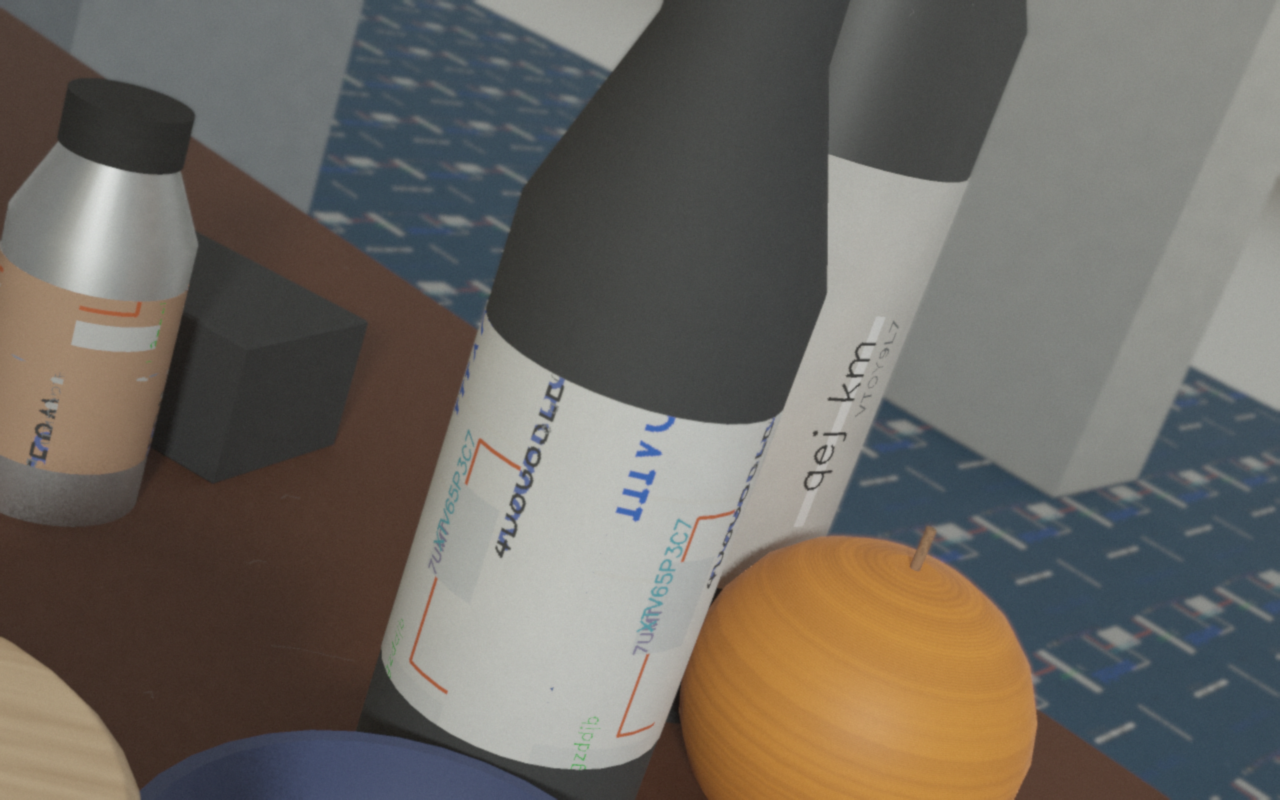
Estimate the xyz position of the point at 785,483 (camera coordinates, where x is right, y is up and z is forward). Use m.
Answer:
(0.035, -0.020, 0.414)

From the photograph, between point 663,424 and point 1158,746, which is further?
point 1158,746

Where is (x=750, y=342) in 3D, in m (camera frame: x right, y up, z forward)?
(0.019, 0.010, 0.299)

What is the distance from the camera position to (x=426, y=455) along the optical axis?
53.6 cm

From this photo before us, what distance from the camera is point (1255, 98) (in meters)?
3.062

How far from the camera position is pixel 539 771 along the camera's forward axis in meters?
0.326

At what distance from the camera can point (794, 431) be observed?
1.337 feet

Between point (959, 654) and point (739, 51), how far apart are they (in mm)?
143

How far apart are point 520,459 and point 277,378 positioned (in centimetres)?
18.8

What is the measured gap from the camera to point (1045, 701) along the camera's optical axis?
2442 mm

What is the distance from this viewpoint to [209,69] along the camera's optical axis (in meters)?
2.401

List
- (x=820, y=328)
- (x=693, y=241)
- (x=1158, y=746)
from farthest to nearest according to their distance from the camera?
1. (x=1158, y=746)
2. (x=820, y=328)
3. (x=693, y=241)

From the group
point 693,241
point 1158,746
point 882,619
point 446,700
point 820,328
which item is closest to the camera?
point 693,241

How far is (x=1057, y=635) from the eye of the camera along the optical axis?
105.21 inches

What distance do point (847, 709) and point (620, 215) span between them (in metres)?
0.122

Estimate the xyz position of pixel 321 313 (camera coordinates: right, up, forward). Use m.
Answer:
(-0.093, 0.025, 0.499)

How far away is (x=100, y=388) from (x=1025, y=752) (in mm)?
233

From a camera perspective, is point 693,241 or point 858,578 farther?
point 858,578

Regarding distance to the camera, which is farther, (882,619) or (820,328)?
(820,328)

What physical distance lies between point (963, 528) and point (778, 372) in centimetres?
272.3

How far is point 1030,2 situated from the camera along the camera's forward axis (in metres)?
3.235

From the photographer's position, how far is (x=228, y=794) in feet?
0.990

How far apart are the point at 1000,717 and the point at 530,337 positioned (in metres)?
0.138
